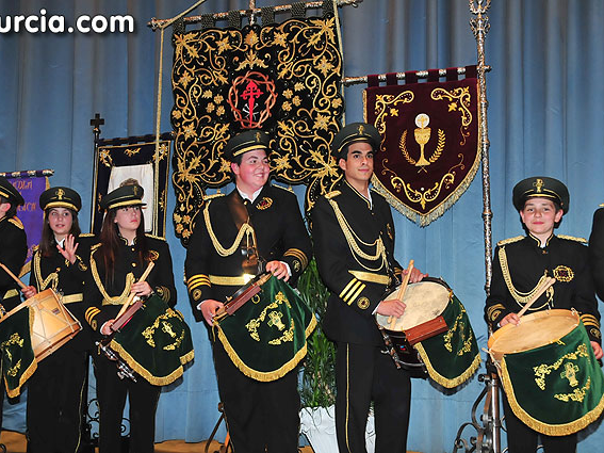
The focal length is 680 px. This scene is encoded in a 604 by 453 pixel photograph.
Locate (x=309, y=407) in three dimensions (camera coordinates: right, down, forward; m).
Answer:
(0.05, 1.17, 4.43)

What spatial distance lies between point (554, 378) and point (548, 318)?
0.88 ft

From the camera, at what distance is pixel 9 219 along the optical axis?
4.69 metres

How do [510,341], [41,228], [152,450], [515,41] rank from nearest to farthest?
[510,341] → [152,450] → [515,41] → [41,228]

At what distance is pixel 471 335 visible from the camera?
11.2 feet

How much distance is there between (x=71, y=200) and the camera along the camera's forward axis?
450 centimetres

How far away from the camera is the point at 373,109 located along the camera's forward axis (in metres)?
4.72

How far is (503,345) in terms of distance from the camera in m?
3.08

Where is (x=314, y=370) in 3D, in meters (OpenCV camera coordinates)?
(0.08, 0.94, 4.45)

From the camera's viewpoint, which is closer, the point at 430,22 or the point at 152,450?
the point at 152,450

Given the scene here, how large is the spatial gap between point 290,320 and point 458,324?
0.81 m

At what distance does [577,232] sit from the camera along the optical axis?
4.59 meters

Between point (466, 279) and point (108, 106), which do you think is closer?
point (466, 279)

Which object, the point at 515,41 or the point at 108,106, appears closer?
the point at 515,41

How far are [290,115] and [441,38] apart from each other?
124 centimetres

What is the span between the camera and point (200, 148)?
16.6ft

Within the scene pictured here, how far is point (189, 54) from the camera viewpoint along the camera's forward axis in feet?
17.0

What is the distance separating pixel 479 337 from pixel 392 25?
234 cm

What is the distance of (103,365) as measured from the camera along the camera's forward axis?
3858mm

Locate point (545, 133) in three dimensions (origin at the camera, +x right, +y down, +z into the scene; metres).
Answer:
(1.65, -0.63, 4.65)

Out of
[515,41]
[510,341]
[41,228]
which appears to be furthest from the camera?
[41,228]

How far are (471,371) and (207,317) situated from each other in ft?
4.31

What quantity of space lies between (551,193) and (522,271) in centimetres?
43
